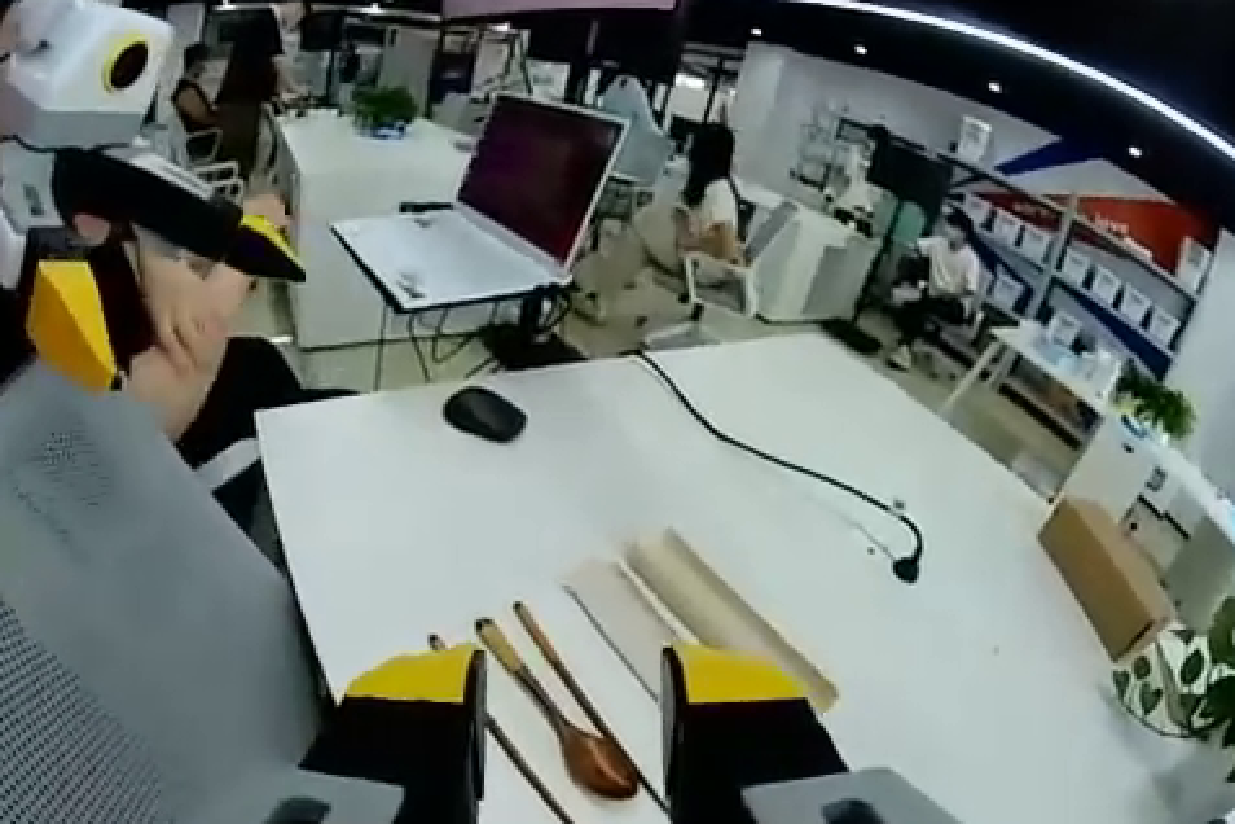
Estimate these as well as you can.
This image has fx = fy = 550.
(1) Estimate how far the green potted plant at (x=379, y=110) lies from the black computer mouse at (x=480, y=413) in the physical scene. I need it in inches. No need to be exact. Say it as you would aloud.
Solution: One hundred eleven inches
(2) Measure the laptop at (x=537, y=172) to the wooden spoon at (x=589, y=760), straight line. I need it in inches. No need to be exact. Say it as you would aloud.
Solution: Thirty-one inches
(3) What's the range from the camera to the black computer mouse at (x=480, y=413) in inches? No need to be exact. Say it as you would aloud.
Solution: Twenty-five inches
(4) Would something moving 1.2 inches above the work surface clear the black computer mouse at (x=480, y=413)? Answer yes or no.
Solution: Yes
